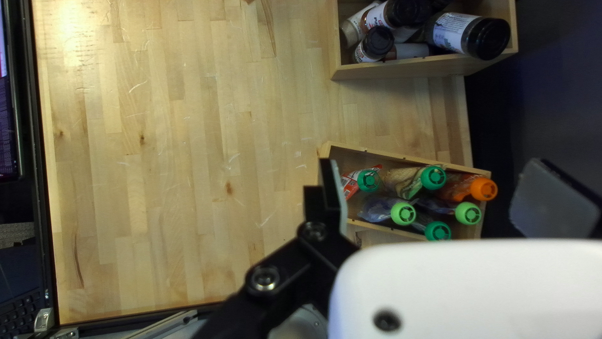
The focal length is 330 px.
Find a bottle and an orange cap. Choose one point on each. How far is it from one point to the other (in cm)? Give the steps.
Bottle: at (473, 35), depth: about 45.4 cm
Orange cap: at (483, 187), depth: about 45.0 cm
Difference in the image plane: about 21.0 cm
Depth difference = 45.4 - 45.0 = 0.4 cm
Straight-line distance = sqrt(difference in the image plane^2 + depth difference^2) = sqrt(21.0^2 + 0.4^2) = 21.0 cm
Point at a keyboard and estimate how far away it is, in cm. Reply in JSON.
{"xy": [19, 310], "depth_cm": 55.8}
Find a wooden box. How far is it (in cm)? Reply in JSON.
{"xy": [354, 157], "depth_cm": 60.4}
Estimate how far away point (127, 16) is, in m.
0.58
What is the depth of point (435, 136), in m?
0.62
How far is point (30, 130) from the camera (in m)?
0.56
